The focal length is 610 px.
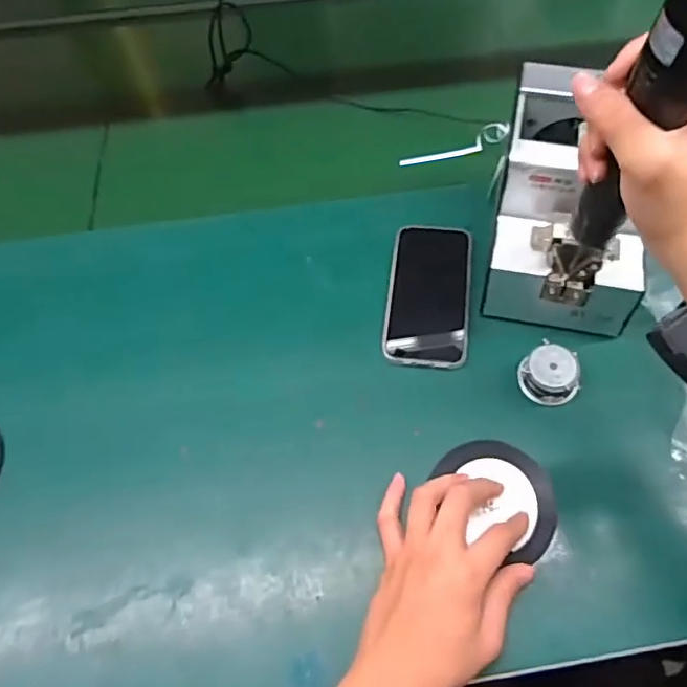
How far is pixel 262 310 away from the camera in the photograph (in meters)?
0.59

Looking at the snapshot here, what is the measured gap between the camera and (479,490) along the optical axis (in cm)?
44.5

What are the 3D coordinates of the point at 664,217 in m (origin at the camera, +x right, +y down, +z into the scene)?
(0.171, -0.067, 0.305)

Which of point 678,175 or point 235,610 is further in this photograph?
point 235,610

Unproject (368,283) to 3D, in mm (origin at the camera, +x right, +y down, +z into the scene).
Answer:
(25, -58, 569)

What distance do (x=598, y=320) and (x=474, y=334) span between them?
0.348 ft

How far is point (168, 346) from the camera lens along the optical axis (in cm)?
58.1

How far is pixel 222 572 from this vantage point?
0.48 metres

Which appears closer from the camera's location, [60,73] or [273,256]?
[273,256]

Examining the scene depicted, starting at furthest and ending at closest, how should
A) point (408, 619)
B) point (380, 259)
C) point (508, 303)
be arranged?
point (380, 259), point (508, 303), point (408, 619)

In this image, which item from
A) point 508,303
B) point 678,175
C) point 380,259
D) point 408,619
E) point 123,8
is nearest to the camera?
point 678,175

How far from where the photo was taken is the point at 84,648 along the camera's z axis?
0.46 meters

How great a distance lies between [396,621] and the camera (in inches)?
15.97

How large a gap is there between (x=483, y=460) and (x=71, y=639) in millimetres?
320

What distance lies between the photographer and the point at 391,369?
20.87 inches

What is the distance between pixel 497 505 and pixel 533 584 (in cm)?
5.9

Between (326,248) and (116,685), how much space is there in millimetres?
387

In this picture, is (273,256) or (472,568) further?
(273,256)

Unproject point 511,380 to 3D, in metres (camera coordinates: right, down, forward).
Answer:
(0.148, 0.031, 0.523)

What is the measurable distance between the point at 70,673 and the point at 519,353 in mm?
405

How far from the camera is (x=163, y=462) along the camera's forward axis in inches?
20.58

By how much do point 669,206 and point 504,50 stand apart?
0.80 m

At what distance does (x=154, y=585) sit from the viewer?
47.7 cm
